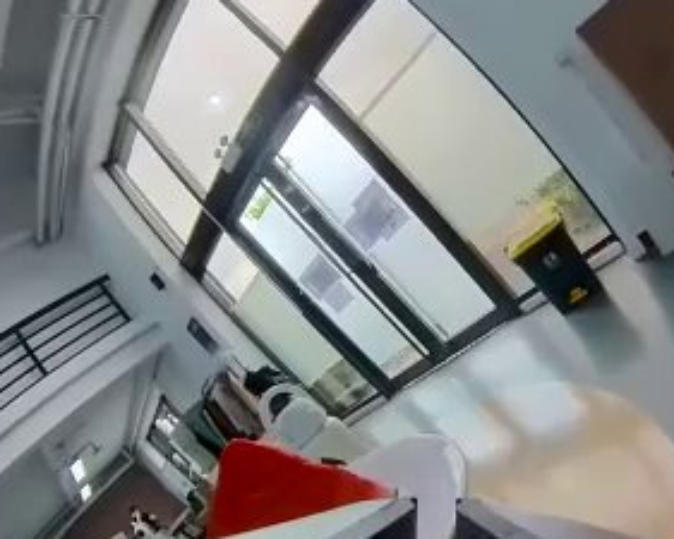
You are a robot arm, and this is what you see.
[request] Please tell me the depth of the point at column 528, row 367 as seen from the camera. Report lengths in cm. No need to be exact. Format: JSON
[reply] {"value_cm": 173}
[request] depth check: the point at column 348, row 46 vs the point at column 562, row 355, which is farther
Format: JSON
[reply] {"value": "point at column 348, row 46"}
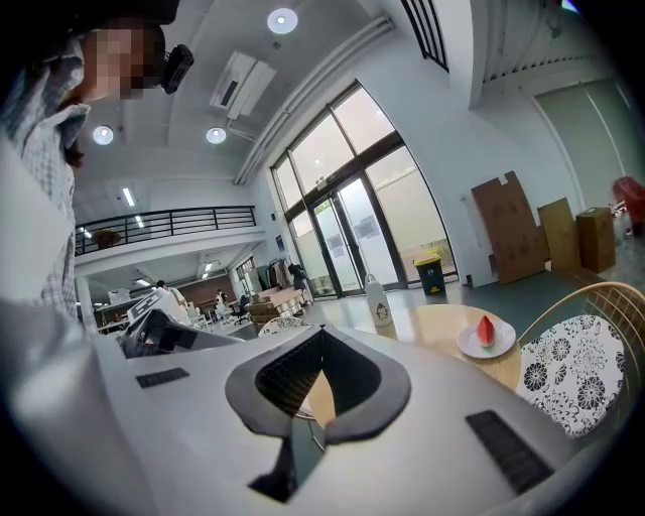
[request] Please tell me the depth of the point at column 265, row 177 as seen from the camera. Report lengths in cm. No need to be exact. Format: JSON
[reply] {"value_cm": 416}
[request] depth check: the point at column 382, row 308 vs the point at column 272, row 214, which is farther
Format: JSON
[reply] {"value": "point at column 272, row 214"}
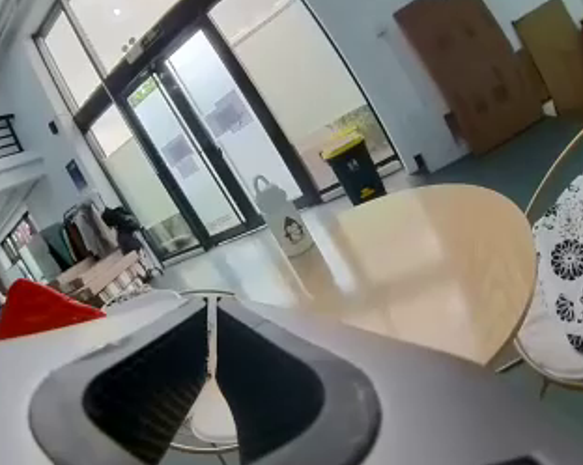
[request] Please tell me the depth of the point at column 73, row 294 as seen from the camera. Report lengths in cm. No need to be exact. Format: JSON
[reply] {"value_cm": 232}
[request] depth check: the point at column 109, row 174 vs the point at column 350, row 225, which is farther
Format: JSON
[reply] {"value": "point at column 109, row 174"}
